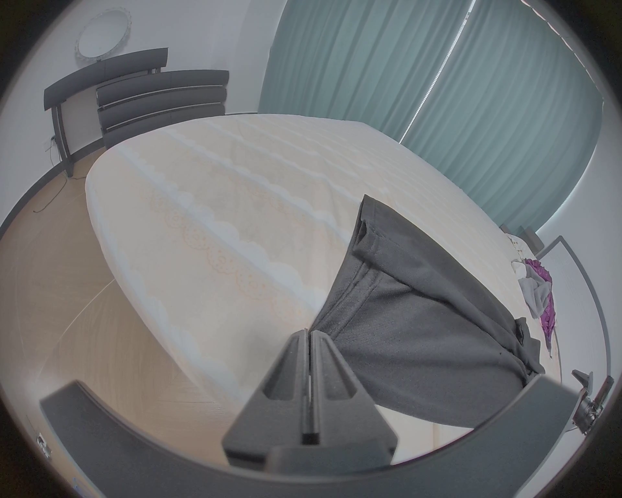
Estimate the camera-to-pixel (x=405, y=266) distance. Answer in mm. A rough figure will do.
136mm.
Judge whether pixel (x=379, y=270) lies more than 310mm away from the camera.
No.
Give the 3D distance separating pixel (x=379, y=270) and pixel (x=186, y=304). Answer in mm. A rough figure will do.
143mm.
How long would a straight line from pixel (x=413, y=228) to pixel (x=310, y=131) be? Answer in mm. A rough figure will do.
367mm.
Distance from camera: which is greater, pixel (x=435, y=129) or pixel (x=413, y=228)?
Pixel (x=435, y=129).
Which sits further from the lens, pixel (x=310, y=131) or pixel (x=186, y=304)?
Pixel (x=310, y=131).
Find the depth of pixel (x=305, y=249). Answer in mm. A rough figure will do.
137mm.
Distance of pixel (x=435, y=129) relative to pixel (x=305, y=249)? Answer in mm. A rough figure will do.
1698mm.
